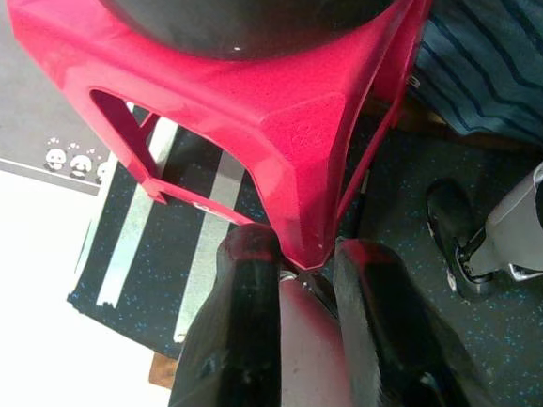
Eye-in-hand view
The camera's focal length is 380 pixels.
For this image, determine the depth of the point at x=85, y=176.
Somewhere near 28.7 inches.

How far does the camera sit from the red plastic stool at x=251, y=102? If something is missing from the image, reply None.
Looks like 9.2 inches.

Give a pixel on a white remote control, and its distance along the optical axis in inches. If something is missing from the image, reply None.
None

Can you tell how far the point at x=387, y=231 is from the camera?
That's 26.3 inches.

